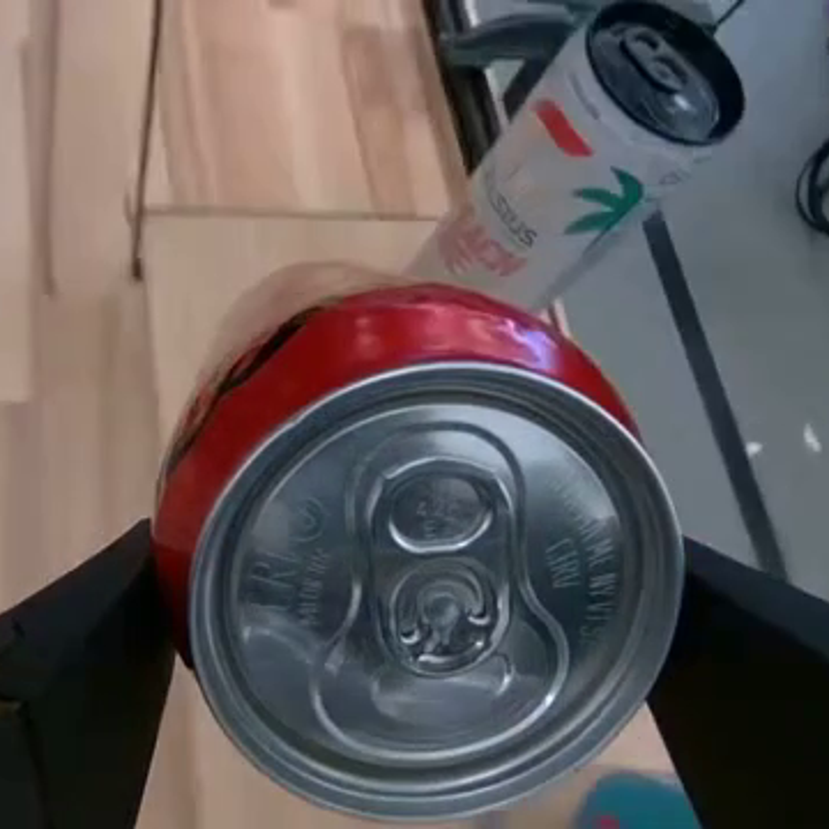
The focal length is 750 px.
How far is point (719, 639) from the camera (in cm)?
7.9
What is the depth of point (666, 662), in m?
0.09
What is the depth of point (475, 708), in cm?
8.4
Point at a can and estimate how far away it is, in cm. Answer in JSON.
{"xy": [632, 107], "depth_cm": 21.6}
